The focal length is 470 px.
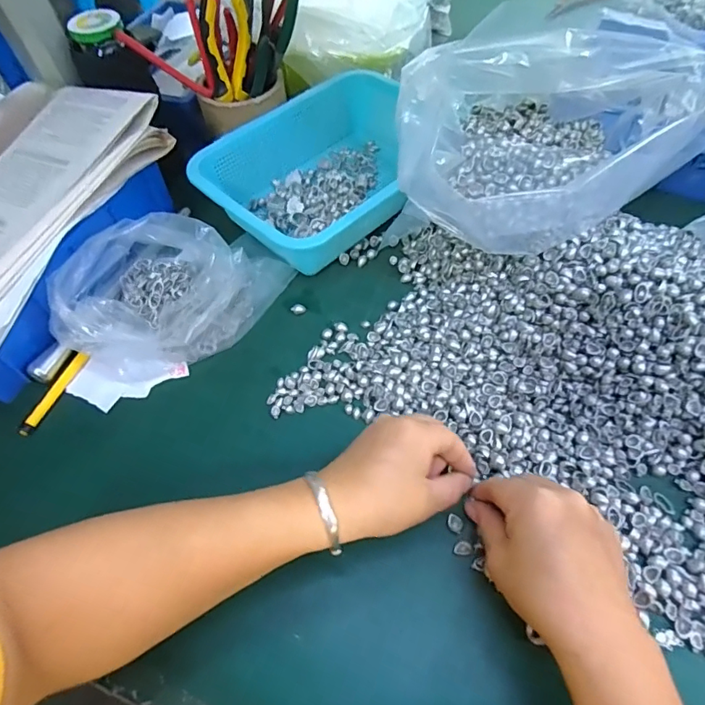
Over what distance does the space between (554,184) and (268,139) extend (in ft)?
0.986

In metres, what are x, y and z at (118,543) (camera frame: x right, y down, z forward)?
(-0.134, 0.109, 0.269)

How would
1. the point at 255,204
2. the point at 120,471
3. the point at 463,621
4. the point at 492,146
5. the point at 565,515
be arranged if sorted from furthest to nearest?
the point at 255,204 → the point at 492,146 → the point at 120,471 → the point at 463,621 → the point at 565,515

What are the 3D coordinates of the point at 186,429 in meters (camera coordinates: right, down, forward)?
(-0.141, 0.065, 0.401)

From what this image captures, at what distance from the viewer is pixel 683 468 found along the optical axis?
0.356 metres

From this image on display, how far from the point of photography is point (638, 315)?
1.240ft

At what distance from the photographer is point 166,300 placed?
431 millimetres

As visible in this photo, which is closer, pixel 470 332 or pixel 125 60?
pixel 470 332

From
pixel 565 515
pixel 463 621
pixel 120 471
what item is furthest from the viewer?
pixel 120 471

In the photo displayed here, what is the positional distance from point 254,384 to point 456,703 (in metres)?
0.273

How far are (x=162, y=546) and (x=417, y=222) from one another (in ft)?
1.226

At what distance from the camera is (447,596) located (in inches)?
12.58

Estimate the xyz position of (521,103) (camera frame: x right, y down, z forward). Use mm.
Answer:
(177, -261, 493)

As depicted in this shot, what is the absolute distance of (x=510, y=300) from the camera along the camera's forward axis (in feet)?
1.347

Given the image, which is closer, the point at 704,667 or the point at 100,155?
the point at 704,667

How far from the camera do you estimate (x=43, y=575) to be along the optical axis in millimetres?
248

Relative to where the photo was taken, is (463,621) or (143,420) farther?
(143,420)

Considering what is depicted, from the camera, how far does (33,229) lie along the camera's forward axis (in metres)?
0.376

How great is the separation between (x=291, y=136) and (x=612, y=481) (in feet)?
1.544

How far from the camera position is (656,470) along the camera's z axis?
35.8 centimetres

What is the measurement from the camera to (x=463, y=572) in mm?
327

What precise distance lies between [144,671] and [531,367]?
0.356m

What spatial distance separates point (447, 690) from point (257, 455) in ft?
0.687
